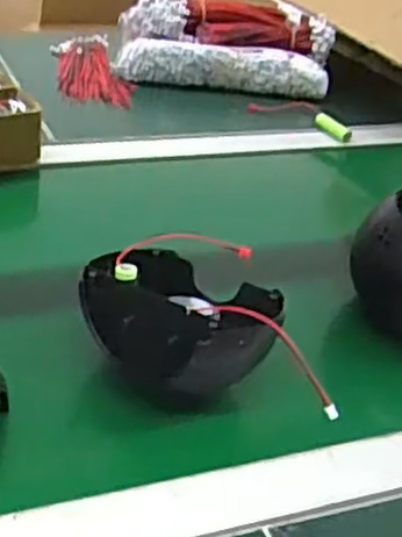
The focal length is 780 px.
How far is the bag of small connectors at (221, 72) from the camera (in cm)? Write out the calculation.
Edges: (116, 56), (328, 78)
True size ≈ 26.8 cm
Size in the image = sqrt((328 - 116)^2 + (78 - 56)^2) = 213 px
Distance = focal length * true size / size in the image = 780 * 26.8 / 213 = 98.1 cm
